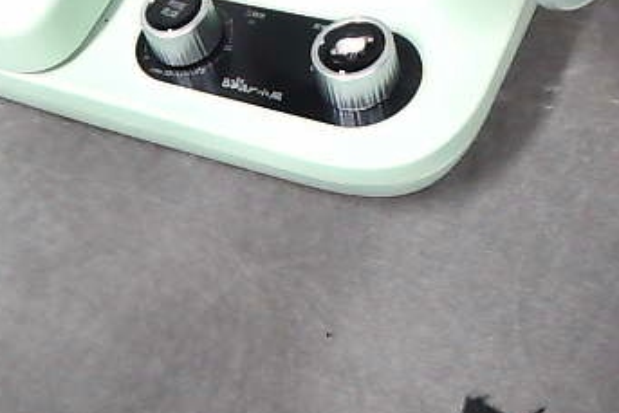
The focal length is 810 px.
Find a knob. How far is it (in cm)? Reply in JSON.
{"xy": [183, 29], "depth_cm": 35.4}
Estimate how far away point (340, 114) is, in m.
0.332
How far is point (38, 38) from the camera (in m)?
0.378
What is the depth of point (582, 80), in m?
0.371
